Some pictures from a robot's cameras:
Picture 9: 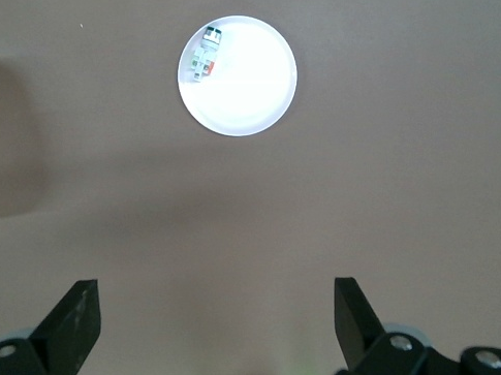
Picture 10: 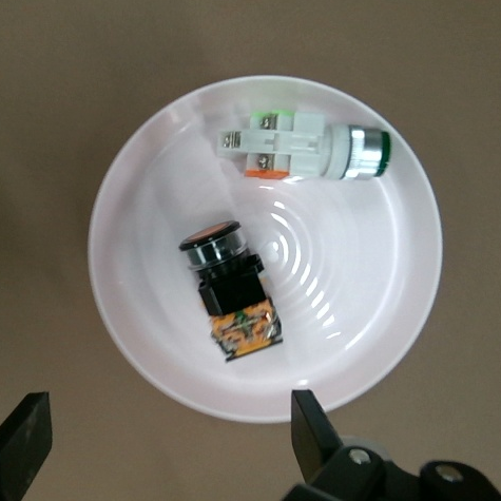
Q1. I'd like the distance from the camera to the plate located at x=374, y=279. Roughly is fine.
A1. 223 millimetres

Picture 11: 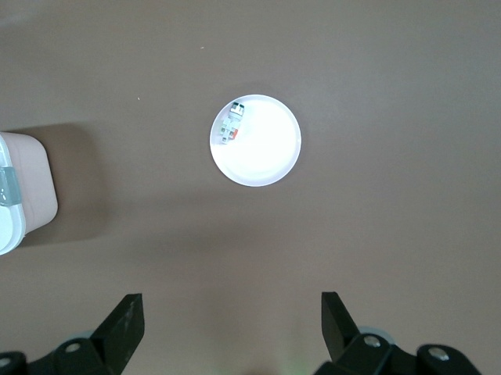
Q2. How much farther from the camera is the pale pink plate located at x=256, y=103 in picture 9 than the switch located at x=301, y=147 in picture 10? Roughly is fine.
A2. 444 millimetres

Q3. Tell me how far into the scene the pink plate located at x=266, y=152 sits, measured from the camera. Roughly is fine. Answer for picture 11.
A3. 624 millimetres

